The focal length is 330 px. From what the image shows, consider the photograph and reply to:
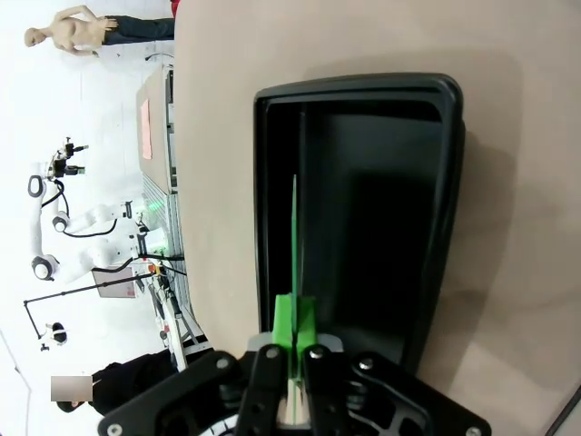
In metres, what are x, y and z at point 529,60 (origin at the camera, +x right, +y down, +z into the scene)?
(0.086, -0.060, 0.082)

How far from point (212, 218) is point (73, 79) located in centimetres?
281.9

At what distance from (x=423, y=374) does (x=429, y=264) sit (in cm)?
8.2

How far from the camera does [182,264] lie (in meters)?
1.56

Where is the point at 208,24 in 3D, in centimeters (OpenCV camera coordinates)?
(-9.8, -24.3, 32.8)

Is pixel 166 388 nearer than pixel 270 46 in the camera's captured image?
Yes

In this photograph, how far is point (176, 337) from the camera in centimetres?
163.7

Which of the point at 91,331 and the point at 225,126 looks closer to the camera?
the point at 225,126

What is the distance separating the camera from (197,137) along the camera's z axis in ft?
1.33

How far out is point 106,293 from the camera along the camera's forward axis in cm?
254.0

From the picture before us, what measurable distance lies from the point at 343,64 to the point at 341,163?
5.7cm

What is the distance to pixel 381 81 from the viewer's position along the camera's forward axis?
10.6 cm

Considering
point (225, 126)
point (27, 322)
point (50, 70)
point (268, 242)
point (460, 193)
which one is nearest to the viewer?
point (460, 193)

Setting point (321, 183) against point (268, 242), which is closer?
point (321, 183)

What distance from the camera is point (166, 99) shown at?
1230mm

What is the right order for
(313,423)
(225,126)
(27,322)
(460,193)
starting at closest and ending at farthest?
(313,423) < (460,193) < (225,126) < (27,322)

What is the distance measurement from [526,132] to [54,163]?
1678 mm

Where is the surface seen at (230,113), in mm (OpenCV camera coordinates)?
(-60, -113, 305)

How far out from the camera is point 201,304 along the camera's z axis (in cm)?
54.7

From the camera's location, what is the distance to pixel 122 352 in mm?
2745

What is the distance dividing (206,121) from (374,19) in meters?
0.27

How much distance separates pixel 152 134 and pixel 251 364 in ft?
5.65

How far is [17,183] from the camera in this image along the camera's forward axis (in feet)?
6.75
